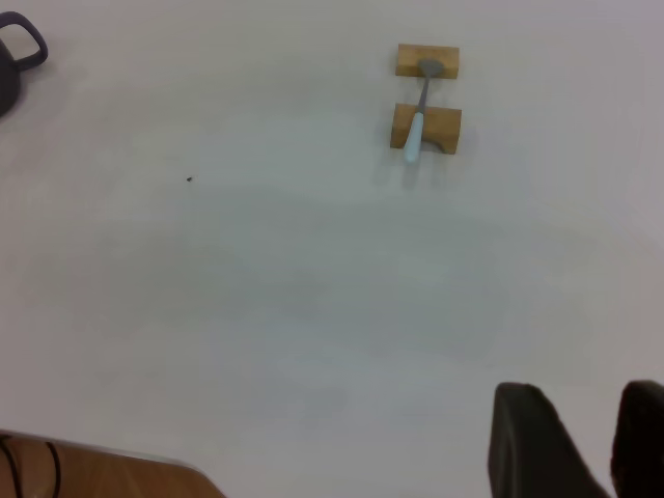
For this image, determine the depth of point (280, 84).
approximately 63.7cm
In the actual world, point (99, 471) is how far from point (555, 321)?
approximately 37.6cm
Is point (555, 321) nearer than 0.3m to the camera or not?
no
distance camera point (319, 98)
approximately 62.8cm
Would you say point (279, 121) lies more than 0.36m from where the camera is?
yes
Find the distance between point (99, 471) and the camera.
approximately 49.2cm
